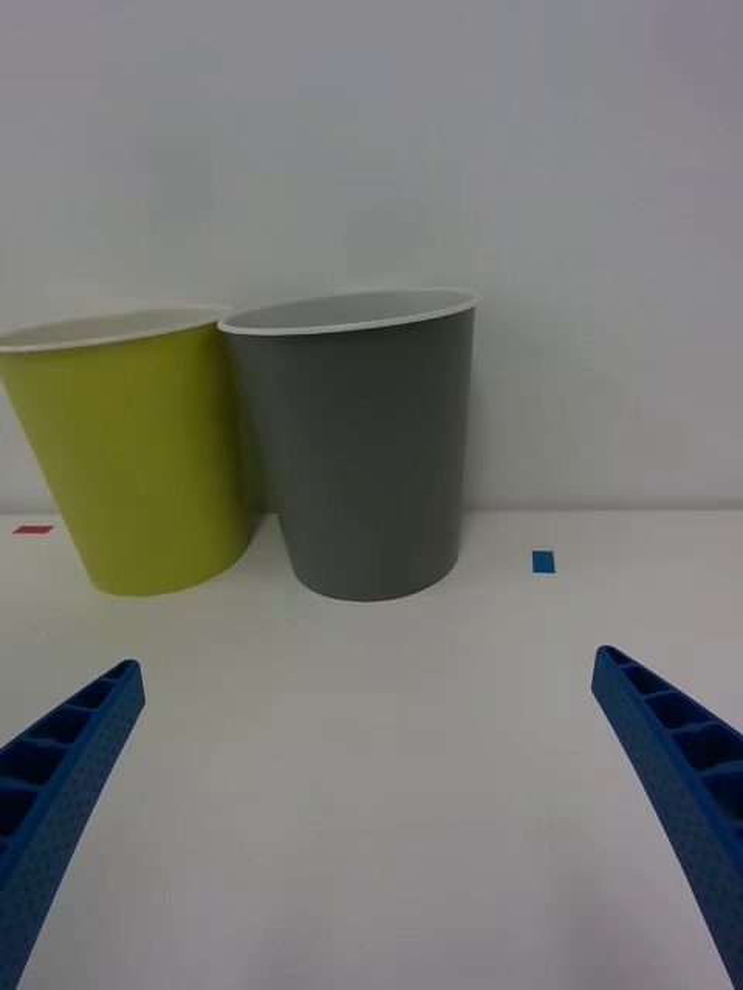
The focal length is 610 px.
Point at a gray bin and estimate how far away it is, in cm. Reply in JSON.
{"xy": [362, 430], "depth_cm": 43.0}
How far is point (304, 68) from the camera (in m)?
0.503
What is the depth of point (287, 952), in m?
0.267
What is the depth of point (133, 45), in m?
0.514
